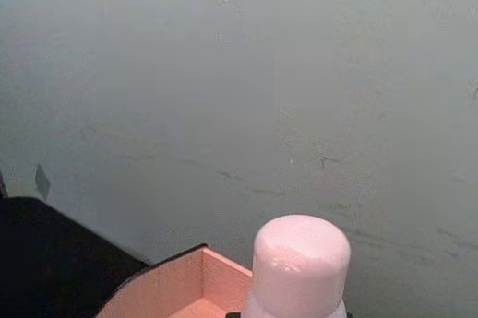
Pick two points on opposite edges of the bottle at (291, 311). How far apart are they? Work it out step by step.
Real size ~ 3.7 cm
Endpoints: (245, 309), (345, 314)
Size in the image = sqrt((345 - 245)**2 + (314 - 309)**2) = 100 px
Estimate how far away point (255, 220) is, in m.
0.398
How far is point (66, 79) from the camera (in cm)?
54.2
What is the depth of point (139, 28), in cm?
41.4
